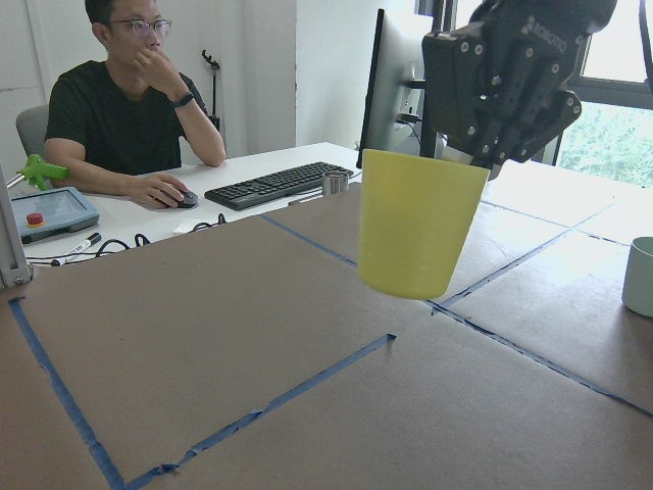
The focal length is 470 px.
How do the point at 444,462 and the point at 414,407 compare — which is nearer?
the point at 444,462

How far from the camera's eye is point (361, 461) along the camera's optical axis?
38.0 cm

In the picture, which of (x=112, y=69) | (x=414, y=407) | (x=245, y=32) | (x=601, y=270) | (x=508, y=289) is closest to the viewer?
(x=414, y=407)

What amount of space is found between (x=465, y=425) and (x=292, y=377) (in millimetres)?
167

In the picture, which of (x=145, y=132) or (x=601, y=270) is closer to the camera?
(x=601, y=270)

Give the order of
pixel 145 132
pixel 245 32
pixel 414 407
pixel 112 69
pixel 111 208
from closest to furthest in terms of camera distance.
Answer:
pixel 414 407 < pixel 111 208 < pixel 112 69 < pixel 145 132 < pixel 245 32

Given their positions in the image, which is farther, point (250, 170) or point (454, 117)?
point (250, 170)

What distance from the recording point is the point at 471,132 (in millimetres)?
296

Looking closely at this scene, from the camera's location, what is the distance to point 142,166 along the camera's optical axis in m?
1.411

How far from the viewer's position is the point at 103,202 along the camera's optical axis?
1149 millimetres

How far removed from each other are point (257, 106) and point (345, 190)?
1627mm

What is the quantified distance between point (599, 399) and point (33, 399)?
0.527 metres

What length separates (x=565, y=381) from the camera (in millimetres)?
472

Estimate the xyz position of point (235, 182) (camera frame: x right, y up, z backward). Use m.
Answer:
(-0.257, 0.184, -1.330)

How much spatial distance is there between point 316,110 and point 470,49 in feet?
7.230

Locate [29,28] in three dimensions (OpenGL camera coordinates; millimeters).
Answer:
(-1295, 955, -2048)

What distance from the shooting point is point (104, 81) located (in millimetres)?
1306

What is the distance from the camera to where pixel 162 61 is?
1.231m

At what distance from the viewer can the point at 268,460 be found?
1.239 ft

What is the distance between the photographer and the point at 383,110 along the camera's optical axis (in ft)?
3.352

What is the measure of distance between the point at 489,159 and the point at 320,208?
0.608 meters

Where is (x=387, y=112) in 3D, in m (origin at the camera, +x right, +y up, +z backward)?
(0.134, 0.299, -1.053)

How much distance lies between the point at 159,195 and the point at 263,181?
27.9 cm
